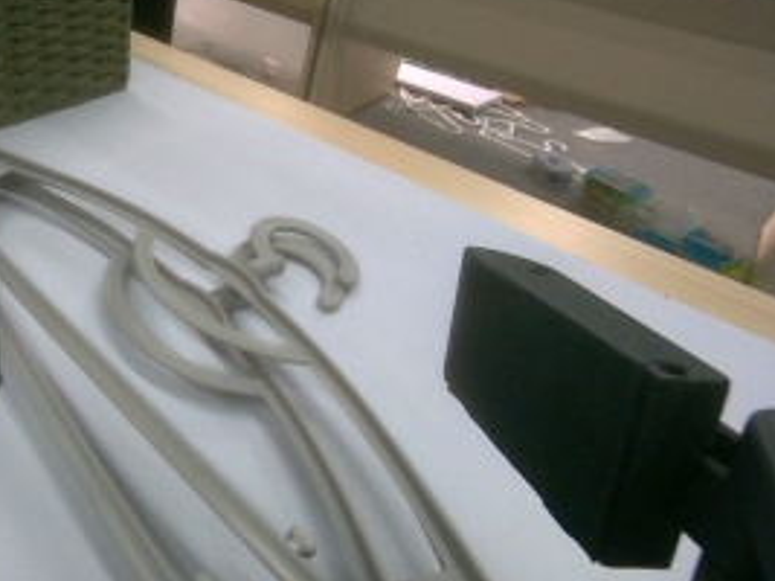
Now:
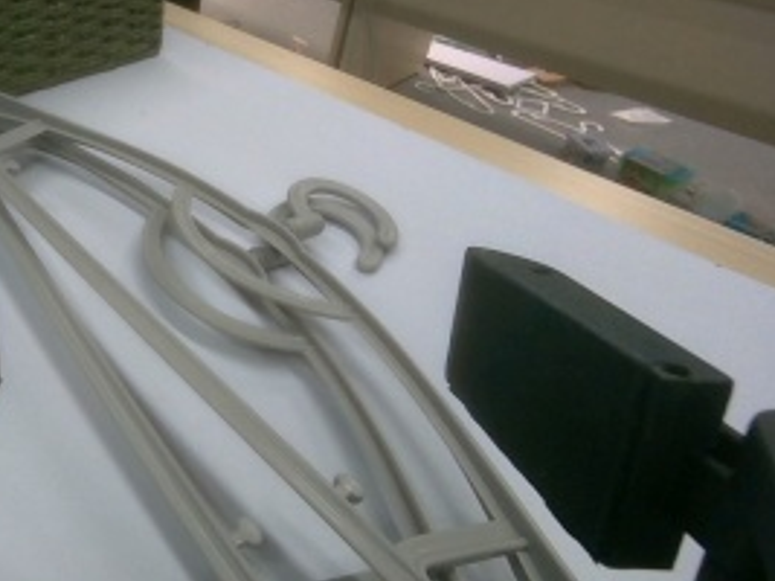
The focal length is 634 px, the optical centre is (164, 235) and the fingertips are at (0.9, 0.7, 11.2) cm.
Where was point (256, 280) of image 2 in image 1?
[216, 323]
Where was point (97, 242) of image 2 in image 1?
[58, 285]
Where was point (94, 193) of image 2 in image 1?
[58, 233]
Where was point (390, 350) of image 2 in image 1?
[347, 394]
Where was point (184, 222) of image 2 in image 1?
[145, 264]
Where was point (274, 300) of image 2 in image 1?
[234, 344]
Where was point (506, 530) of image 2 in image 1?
[457, 578]
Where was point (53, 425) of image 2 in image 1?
[13, 478]
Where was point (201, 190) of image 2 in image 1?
[163, 231]
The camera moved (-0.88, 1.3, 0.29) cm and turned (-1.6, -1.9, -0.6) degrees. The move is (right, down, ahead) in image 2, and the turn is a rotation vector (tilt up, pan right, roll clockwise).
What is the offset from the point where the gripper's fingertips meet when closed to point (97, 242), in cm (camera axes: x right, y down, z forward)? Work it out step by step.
Same point in image 1: (58, 285)
Lens distortion: small
Corrected for the turn = (58, 285) rotated by (1.6, 1.9, 0.6) degrees = (79, 266)
Shift in y = 266 - 242 = 24 px
Pixels from centre = 266 - 235 = 31 px
Depth = (focal length * move down - pixels from centre * move ahead) / shift = (634 * 1.3 - 31 * 0.29) / 24 = (824.2 - 8.99) / 24 = 815.21 / 24 = 34.0 cm
Right of the camera = (x - centre x) * depth / focal length = (97 - 164) * 34.0 / 634 = -3.6 cm
Down from the camera = (y - centre y) * depth / focal length = (242 - 235) * 34.0 / 634 = 0.4 cm
Offset = (right, down, depth) - fingertips = (-3.6, 0.4, 34.0) - (0.9, 0.7, 11.2) = (-4.5, -0.3, 22.8) cm
Would the fingertips close on that exact spot? no
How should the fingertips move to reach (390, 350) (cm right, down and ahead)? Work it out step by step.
Same point in image 1: (347, 394)
Lens distortion: small
Corrected for the turn = (347, 394) rotated by (1.6, 1.9, 0.6) degrees = (367, 379)
Shift in y = 379 - 350 = 29 px
Pixels from centre = 379 - 235 = 144 px
Depth = (focal length * move down - pixels from centre * move ahead) / shift = (634 * 1.3 - 144 * 0.29) / 29 = (824.2 - 41.76) / 29 = 782.44 / 29 = 27.0 cm
Right of the camera = (x - centre x) * depth / focal length = (390 - 164) * 27.0 / 634 = 9.6 cm
Down from the camera = (y - centre y) * depth / focal length = (350 - 235) * 27.0 / 634 = 4.9 cm
Offset = (right, down, depth) - fingertips = (9.6, 4.9, 27.0) - (0.9, 0.7, 11.2) = (8.7, 4.2, 15.8) cm
Would the fingertips close on that exact spot? no
